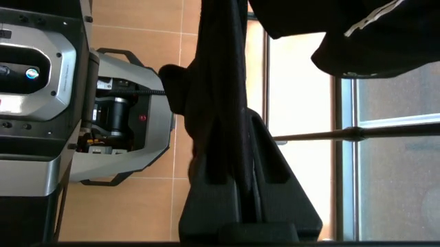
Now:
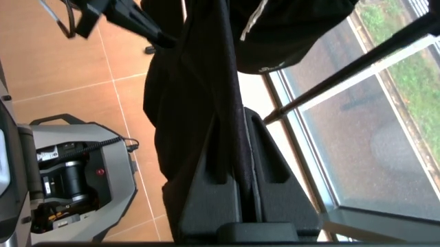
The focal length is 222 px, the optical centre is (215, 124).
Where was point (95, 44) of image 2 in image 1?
out of view
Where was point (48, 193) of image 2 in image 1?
[93, 119]
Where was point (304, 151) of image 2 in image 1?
[345, 177]
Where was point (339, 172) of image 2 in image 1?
[374, 212]
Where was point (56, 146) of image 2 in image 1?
[112, 79]
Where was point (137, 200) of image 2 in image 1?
[166, 156]
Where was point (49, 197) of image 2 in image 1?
[93, 124]
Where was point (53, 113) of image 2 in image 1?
[120, 47]
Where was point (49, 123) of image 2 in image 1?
[113, 55]
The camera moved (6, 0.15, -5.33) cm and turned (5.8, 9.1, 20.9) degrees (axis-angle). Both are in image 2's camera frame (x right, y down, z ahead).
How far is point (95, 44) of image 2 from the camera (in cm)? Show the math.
Same point in image 1: out of view, so can't triangulate
Depth ≈ 123.4 cm
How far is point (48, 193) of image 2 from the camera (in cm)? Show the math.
Same point in image 1: (93, 119)
Lens distortion: small
Without the rotation = (93, 119) rotated by (-5.8, -9.1, -20.9) degrees = (52, 198)
Parallax in y = 198 - 193 = 5 px, too small to triangulate
Depth ≈ 81.2 cm
